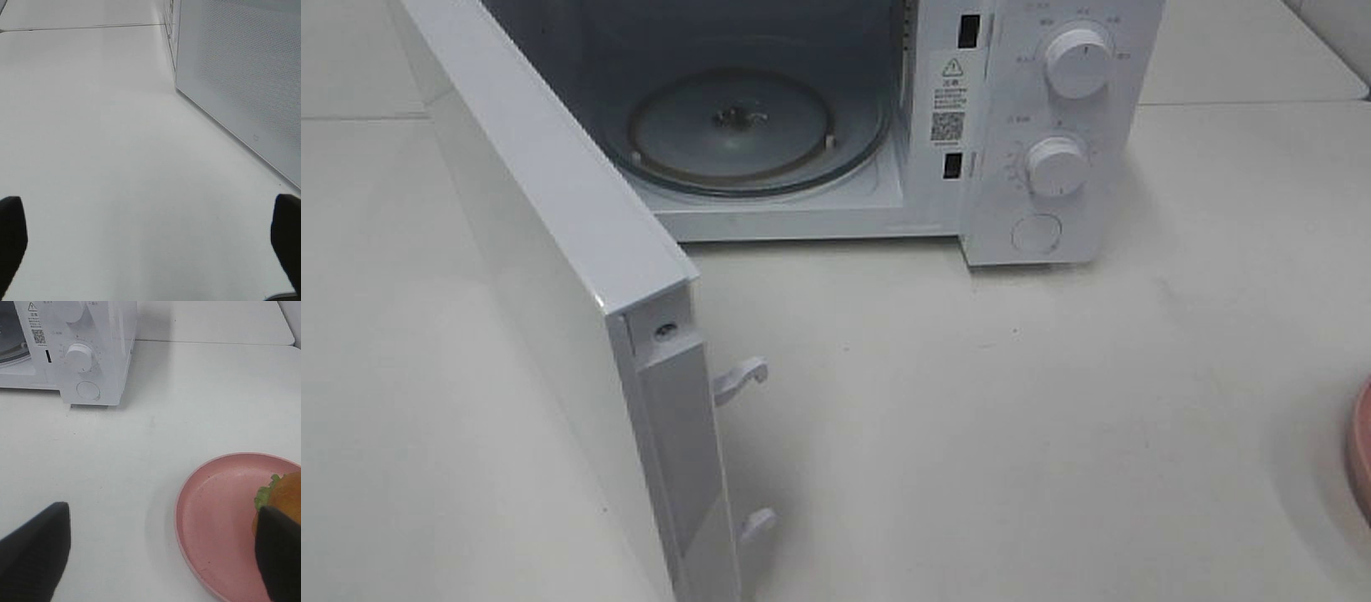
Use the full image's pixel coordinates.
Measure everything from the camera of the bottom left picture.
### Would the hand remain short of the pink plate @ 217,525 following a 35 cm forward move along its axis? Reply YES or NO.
NO

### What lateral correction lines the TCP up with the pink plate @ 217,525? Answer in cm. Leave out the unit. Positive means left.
-6.4

